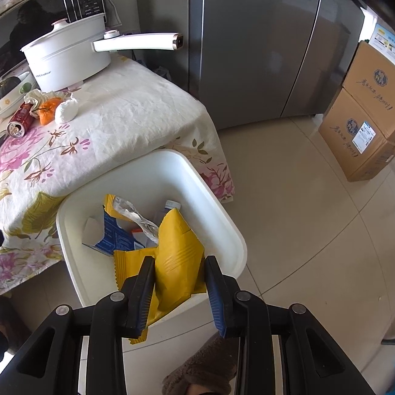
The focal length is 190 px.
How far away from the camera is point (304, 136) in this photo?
29.17 inches

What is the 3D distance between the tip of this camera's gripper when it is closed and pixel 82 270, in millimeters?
181

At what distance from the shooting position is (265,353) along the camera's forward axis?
4.3cm

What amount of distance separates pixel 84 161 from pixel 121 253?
0.150 m

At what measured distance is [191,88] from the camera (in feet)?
1.584

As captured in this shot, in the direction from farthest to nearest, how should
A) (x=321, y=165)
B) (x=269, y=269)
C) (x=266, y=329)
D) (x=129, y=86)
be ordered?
(x=321, y=165)
(x=269, y=269)
(x=129, y=86)
(x=266, y=329)

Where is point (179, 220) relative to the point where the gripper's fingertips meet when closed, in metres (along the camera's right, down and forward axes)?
(-0.002, -0.032, 0.001)

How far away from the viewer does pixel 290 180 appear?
0.610 m

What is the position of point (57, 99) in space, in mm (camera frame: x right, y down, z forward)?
(-274, -208, 261)

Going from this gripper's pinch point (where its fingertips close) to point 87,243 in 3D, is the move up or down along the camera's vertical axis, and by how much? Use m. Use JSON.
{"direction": "down", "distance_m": 0.028}

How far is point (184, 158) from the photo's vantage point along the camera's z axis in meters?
0.281

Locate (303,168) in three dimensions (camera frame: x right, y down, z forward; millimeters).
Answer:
(416, -121, 645)

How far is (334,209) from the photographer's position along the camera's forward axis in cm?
57.7

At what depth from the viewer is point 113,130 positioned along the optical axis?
0.790ft

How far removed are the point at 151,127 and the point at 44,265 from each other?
13.87 inches

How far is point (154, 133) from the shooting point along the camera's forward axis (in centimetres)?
24.2

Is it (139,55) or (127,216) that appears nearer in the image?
(127,216)

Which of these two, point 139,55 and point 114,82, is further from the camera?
point 139,55

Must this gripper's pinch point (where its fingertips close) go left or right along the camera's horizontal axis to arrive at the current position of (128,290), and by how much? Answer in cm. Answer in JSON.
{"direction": "left", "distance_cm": 2.3}

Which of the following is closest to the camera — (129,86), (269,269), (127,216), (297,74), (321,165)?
(127,216)

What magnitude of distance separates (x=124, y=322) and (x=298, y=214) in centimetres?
60.9

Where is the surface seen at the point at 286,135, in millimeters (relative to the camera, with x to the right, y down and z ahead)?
(390, -273, 720)

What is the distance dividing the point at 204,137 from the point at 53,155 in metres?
0.240

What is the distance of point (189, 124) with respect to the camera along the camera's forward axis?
0.259m

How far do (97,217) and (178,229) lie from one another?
0.264m

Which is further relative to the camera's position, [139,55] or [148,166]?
[139,55]

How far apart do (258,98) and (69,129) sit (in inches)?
22.47
